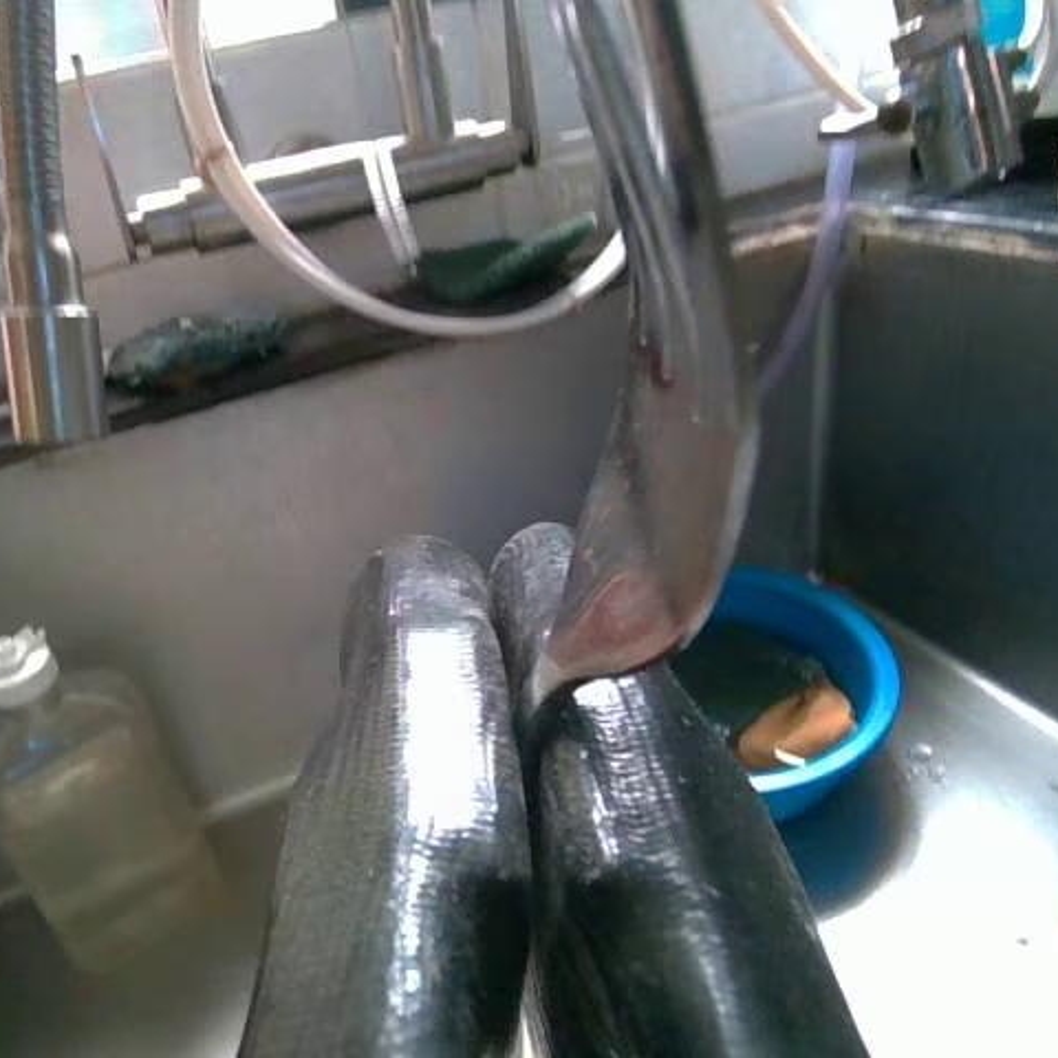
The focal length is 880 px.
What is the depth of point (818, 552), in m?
0.513
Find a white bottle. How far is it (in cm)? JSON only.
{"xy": [95, 825], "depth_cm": 36.1}
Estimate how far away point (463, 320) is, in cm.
37.7
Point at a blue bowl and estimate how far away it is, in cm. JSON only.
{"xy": [785, 607], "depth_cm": 45.1}
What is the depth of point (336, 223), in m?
0.378
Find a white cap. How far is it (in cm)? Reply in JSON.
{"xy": [16, 673], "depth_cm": 32.9}
